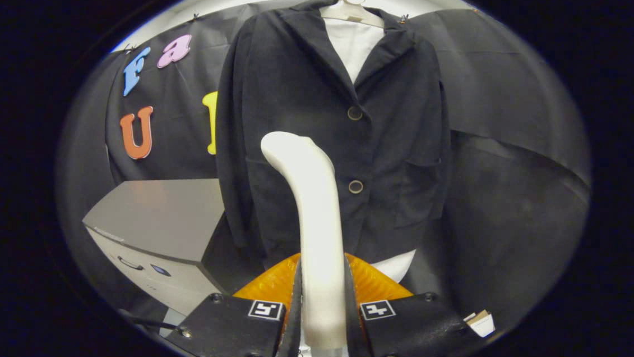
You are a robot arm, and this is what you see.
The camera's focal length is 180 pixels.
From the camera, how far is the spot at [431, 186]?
The spot at [431, 186] sits about 29.8 cm away.
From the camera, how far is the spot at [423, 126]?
The spot at [423, 126] sits about 26.2 cm away.
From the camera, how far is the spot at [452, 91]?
The spot at [452, 91] sits about 40.2 cm away.
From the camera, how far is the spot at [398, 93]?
The spot at [398, 93] sits about 23.6 cm away.
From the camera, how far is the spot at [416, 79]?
The spot at [416, 79] sits about 23.2 cm away.
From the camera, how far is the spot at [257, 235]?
The spot at [257, 235] sits about 32.4 cm away.
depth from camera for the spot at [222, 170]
Roughly 26.5 cm from the viewpoint.
